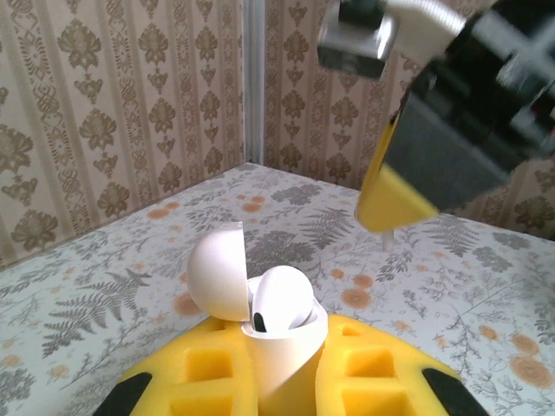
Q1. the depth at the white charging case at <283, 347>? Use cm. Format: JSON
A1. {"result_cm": 7.0}

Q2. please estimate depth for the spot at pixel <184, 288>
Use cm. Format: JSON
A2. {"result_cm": 46.8}

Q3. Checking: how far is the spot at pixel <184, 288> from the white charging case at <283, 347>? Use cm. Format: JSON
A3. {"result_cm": 42.8}

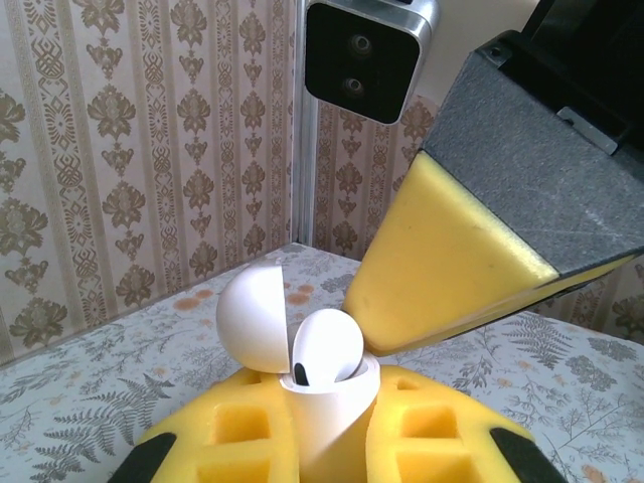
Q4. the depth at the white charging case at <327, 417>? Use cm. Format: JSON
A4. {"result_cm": 7.0}

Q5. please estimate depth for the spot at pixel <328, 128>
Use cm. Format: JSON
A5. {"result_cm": 87.3}

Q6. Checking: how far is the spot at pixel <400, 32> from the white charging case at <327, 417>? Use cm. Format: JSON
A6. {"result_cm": 11.5}

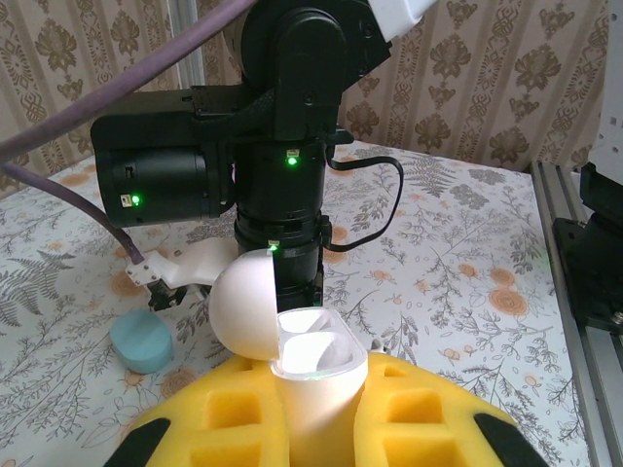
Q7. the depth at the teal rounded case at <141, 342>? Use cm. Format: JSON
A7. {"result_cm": 31.1}

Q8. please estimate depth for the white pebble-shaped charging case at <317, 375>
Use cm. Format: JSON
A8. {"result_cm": 7.2}

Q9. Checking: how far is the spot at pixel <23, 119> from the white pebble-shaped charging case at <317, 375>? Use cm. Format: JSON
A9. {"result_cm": 67.3}

